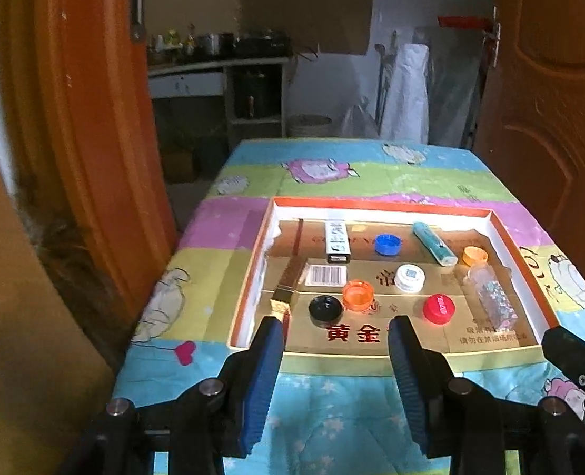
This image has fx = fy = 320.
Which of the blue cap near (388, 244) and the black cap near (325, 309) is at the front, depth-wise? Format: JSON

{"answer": "black cap"}

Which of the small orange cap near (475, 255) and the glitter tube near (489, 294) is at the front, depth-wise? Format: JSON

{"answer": "glitter tube"}

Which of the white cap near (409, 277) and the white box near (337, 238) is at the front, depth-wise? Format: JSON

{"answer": "white cap"}

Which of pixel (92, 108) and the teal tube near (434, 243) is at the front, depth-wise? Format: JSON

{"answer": "pixel (92, 108)"}

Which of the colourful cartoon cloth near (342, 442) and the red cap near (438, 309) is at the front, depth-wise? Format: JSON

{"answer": "colourful cartoon cloth"}

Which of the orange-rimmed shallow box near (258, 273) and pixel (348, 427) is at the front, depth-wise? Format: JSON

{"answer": "pixel (348, 427)"}

